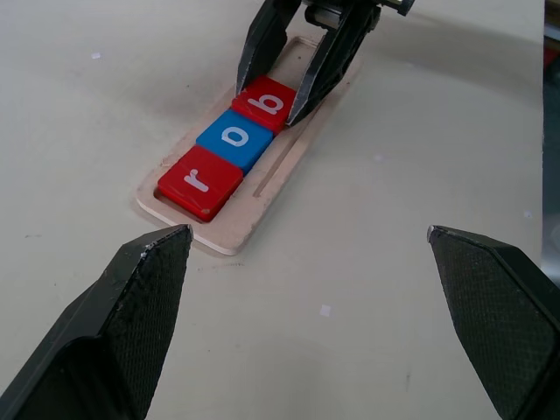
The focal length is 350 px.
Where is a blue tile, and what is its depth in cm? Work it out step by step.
Pixel: (234, 137)
Opposite edges: (212, 123), (260, 154)
Size in the image = sqrt((260 - 212)^2 + (154 - 123)^2) = 57 px
True size: about 3.2 cm
Distance from the camera = focal length * true size / size in the image = 350 * 3.2 / 57 = 19.6 cm
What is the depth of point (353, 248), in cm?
16.6
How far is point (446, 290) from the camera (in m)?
0.092
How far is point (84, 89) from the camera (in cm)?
19.5
